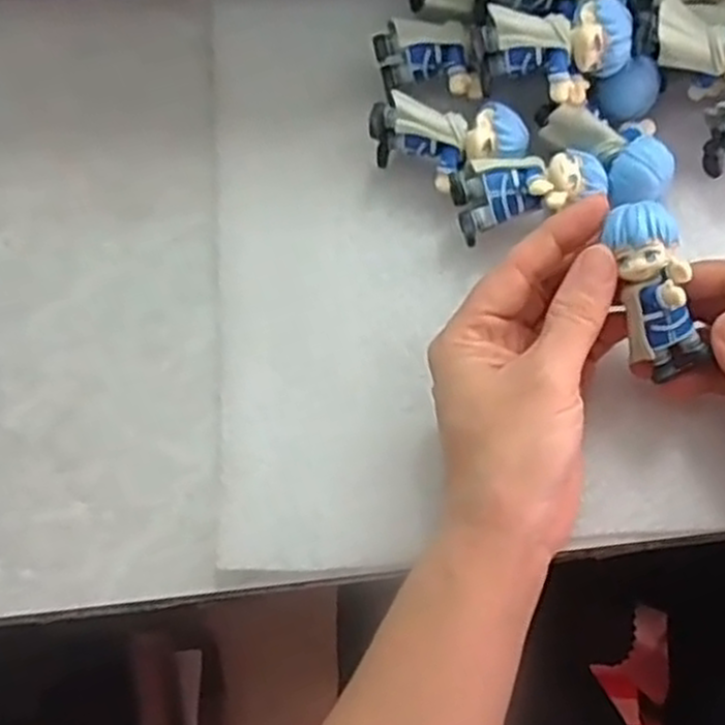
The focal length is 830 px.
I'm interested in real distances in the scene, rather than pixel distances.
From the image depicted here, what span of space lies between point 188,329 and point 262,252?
4.4cm

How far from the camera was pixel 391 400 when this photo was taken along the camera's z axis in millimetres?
346

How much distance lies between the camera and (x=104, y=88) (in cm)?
42.2

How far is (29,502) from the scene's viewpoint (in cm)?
36.1

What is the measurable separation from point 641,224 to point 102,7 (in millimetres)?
281

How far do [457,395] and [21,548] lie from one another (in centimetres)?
19.1

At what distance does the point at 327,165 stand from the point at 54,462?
0.551 feet

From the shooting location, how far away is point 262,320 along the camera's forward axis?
367 millimetres

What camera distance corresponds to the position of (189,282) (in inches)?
14.96

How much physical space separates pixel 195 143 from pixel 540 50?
15.5 centimetres

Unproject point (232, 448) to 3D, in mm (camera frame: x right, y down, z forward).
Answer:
(-49, 36, 346)

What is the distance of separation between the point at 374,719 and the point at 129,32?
1.062 feet

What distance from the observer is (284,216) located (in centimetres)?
38.0

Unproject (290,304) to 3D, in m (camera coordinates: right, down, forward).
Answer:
(-0.027, -0.022, 0.367)

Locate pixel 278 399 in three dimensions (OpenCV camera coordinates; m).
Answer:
(-0.031, 0.017, 0.351)

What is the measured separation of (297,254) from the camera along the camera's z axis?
0.37m

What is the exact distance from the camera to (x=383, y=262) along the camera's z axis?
367mm

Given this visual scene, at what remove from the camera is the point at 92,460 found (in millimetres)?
364
